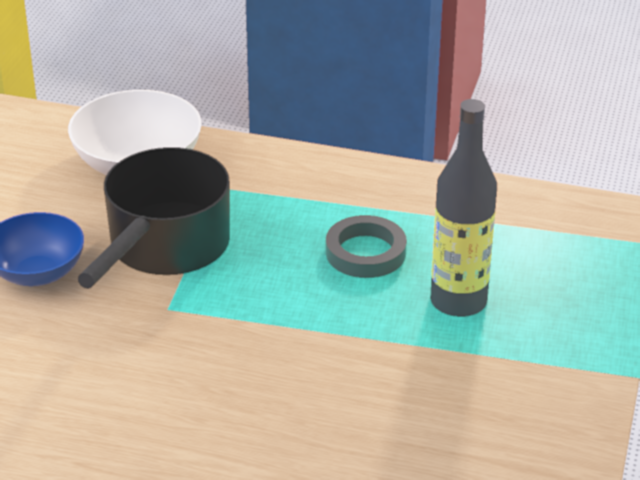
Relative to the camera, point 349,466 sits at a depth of 6.1 feet.
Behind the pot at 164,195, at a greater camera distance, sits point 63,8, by 7.6 feet.
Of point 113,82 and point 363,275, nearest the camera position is point 363,275.
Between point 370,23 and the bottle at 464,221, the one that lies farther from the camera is point 370,23.
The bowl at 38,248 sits 7.1 feet from the camera.
